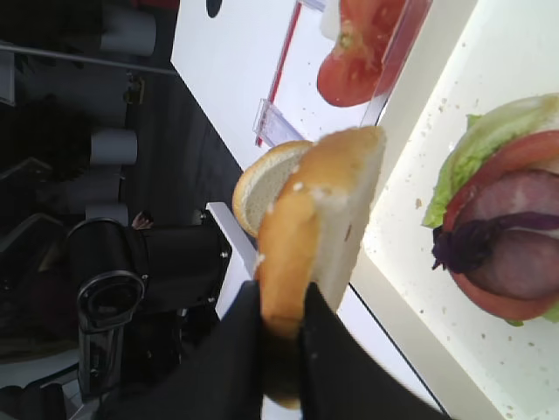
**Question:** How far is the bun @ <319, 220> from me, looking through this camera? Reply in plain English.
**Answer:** Close to 0.1m.

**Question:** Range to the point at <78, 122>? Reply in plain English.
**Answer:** Depth: 3.4m.

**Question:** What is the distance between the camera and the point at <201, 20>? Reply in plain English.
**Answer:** I'd say 0.6m.

